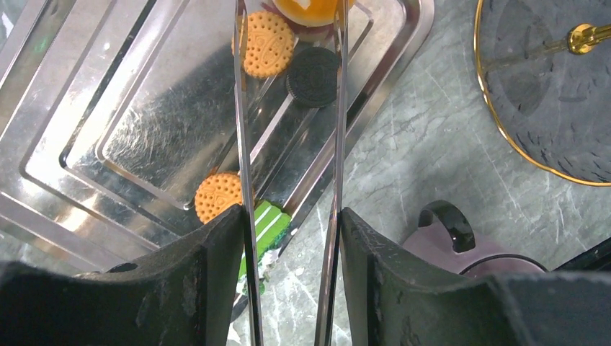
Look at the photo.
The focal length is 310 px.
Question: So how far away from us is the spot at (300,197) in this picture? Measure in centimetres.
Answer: Somewhere near 26.9cm.

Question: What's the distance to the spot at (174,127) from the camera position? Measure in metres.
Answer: Roughly 0.254m from the viewpoint.

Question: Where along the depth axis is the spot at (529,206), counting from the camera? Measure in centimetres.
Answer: The camera is 29.1cm from the spot at (529,206).

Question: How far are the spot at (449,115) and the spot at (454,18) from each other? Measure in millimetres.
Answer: My estimate is 80mm.

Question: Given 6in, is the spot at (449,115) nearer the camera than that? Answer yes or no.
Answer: no

